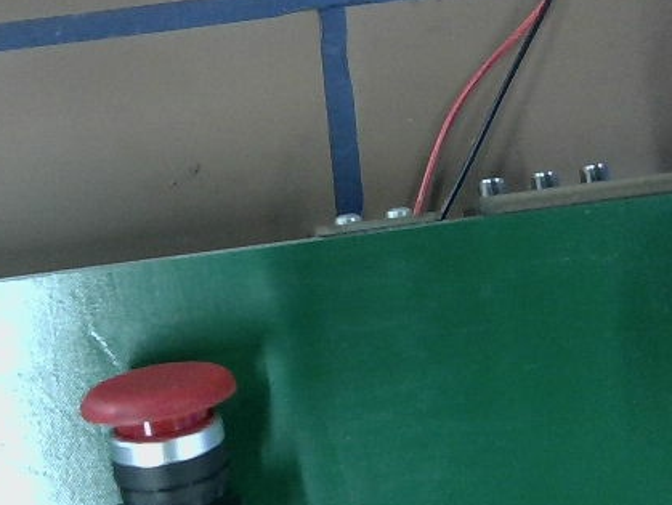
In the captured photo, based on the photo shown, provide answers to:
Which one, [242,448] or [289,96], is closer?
[242,448]

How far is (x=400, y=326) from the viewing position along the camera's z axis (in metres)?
0.206

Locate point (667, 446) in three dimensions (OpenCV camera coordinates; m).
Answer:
(0.091, 0.053, 0.208)

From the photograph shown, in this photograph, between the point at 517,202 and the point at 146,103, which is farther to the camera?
the point at 146,103

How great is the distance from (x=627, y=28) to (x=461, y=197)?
0.277 feet

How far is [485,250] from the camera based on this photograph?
20.6 cm

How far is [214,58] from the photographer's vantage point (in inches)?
10.79

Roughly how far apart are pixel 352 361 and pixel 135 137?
126 millimetres

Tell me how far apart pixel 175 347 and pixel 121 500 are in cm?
4.6

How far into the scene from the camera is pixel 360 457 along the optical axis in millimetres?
206

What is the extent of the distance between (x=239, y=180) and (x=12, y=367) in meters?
0.107

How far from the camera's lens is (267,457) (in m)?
0.205

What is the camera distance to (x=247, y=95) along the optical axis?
0.274 meters

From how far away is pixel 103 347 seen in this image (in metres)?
0.203

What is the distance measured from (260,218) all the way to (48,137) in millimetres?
84

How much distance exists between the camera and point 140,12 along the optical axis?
0.898ft

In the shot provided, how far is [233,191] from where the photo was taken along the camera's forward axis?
0.273 metres

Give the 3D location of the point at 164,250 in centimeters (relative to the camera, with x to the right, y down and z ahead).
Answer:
(-6.3, -0.1, 27.2)

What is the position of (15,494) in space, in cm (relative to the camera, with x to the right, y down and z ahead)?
(-9.1, 6.9, 20.3)

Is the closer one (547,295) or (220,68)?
(547,295)
